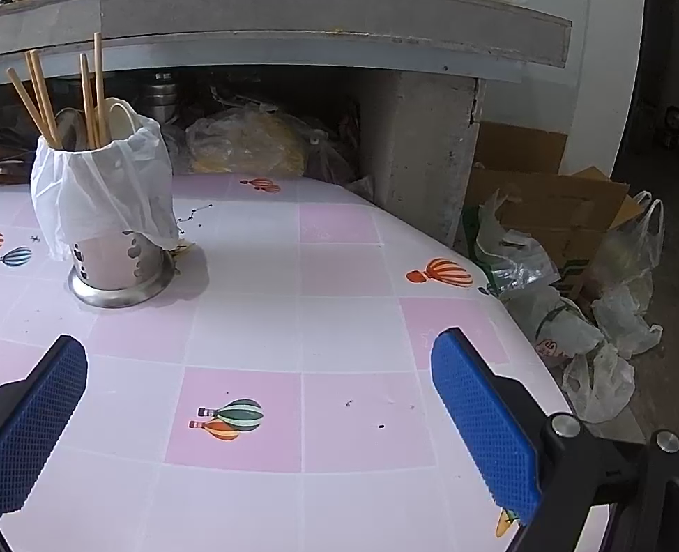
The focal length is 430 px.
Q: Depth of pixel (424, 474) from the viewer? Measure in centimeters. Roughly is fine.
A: 29cm
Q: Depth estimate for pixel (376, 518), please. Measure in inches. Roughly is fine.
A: 10in
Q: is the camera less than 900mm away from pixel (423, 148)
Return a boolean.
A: True
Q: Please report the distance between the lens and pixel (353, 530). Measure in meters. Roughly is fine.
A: 0.25m
